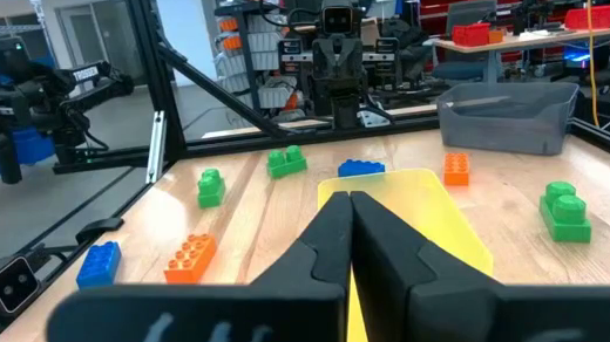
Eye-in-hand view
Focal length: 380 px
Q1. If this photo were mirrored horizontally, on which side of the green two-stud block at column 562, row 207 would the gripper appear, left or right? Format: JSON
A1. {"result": "right"}

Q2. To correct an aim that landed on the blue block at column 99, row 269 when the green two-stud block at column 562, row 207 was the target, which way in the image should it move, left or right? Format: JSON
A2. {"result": "right"}

